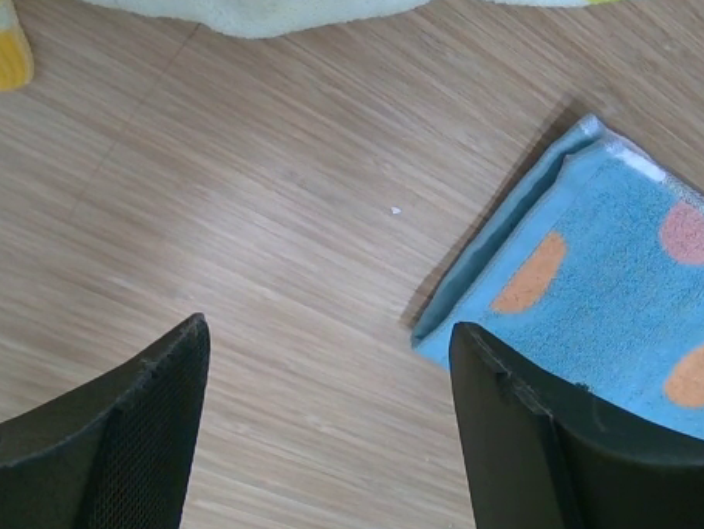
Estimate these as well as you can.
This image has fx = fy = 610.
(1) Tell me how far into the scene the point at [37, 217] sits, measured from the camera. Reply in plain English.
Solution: Along the camera's viewing axis, the point at [37, 217] is 23.2 cm out.
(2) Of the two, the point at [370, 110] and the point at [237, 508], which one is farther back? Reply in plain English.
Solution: Between the point at [370, 110] and the point at [237, 508], the greater distance from the camera belongs to the point at [237, 508].
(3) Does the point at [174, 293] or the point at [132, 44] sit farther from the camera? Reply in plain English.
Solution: In this photo, of the point at [174, 293] and the point at [132, 44], the more distant one is the point at [174, 293].
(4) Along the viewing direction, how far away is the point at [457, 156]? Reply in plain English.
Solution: From where the picture was taken, the point at [457, 156] is about 24.8 cm away.
